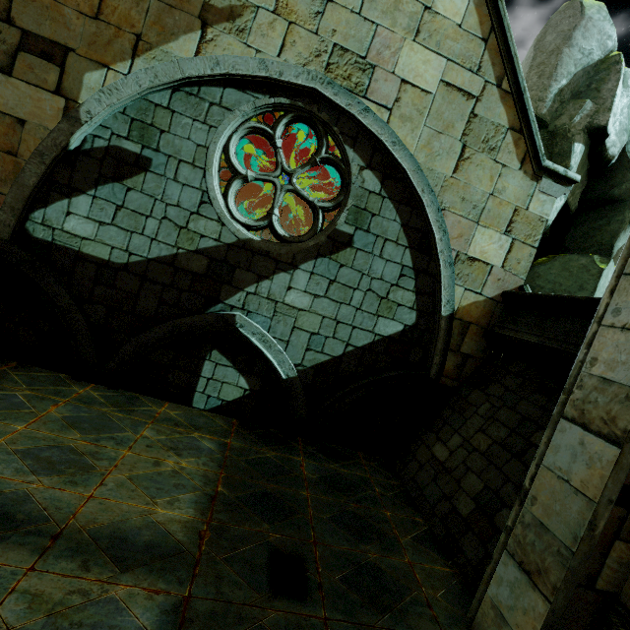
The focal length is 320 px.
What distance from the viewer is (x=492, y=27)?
632cm

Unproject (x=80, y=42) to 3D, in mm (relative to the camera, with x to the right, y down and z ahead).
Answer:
(-4105, -4759, 5508)

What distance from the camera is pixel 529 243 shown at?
7.04m

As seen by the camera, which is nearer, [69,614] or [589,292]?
[69,614]

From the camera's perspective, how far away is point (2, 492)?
342 cm

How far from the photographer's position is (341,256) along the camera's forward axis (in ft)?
21.7

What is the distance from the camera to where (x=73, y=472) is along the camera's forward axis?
13.1 feet

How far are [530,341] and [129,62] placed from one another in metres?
8.88

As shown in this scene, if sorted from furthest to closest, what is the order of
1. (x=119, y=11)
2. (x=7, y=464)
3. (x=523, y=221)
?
(x=523, y=221)
(x=119, y=11)
(x=7, y=464)

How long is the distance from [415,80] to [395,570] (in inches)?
330

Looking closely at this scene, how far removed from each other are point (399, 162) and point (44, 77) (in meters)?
6.59

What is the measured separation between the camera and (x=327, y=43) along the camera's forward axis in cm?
600

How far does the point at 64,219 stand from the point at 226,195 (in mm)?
3025

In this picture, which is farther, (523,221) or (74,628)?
(523,221)

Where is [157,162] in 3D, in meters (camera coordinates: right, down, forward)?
(-2.98, -2.88, 5.97)

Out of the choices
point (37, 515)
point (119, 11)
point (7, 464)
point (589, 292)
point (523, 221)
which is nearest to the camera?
point (37, 515)

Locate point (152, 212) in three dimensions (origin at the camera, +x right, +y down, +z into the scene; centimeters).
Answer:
(-314, -198, 608)

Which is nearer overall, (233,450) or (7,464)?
(7,464)

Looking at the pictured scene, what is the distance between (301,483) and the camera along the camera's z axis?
530 cm

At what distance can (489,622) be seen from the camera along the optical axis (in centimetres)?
352

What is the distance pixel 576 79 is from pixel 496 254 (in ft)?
32.1

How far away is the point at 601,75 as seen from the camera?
436 inches

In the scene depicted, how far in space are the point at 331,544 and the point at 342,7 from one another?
9061 millimetres
